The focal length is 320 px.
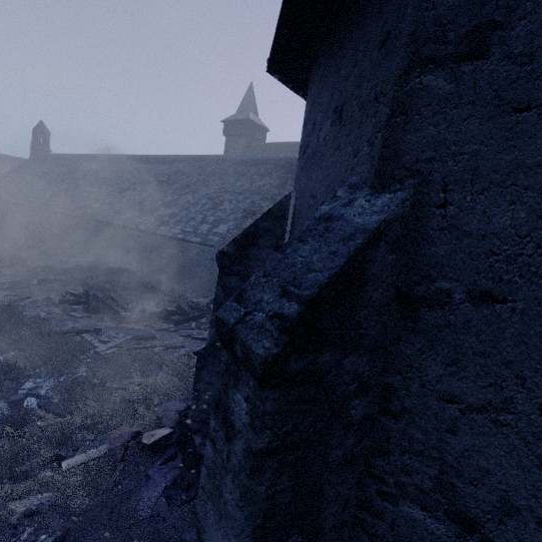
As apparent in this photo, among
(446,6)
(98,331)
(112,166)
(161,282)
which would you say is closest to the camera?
(446,6)

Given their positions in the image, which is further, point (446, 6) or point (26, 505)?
point (26, 505)

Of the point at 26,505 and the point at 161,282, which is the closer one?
the point at 26,505

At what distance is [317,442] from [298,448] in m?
0.16

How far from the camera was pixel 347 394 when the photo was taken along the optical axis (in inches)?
85.4

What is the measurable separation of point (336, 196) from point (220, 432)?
6.46ft

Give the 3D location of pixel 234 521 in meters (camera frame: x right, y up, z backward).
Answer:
(-0.23, -1.52, -1.93)

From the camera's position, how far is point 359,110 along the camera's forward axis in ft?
9.06

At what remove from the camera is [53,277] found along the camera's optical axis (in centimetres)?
1519

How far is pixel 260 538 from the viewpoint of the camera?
2.02 metres

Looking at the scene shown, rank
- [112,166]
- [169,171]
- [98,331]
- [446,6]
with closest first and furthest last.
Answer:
1. [446,6]
2. [98,331]
3. [169,171]
4. [112,166]

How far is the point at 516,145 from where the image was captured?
1.86m

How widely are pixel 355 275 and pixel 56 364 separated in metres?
9.05

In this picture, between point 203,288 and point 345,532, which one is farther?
point 203,288

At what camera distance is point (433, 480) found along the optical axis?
7.23 feet

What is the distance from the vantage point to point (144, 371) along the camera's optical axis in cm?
877

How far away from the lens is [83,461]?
17.6 feet

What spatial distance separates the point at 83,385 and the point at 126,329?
14.4 ft

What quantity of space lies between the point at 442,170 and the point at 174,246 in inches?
739

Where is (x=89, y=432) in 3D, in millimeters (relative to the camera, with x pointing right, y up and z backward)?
(-3453, -3064, -5930)

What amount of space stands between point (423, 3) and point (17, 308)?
14.5m

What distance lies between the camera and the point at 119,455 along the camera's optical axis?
5.53 metres

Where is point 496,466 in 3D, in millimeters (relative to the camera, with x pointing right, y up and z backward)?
(1378, -1198, -2009)
